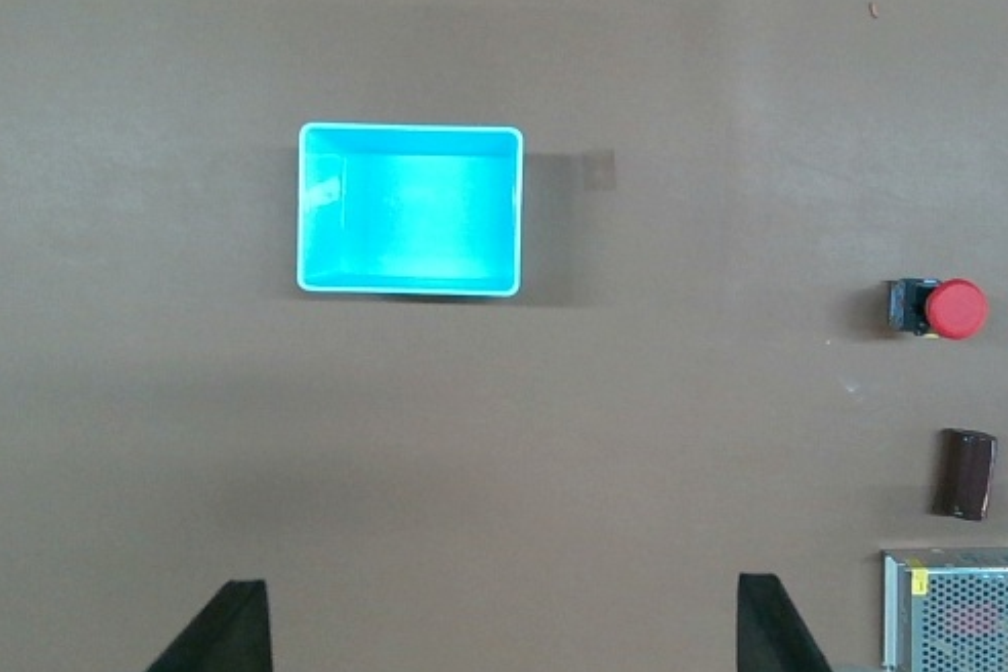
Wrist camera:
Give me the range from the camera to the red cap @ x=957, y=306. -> Roughly 49.9 cm from the viewpoint.
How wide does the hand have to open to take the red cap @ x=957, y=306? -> I'd say 4.0 cm.
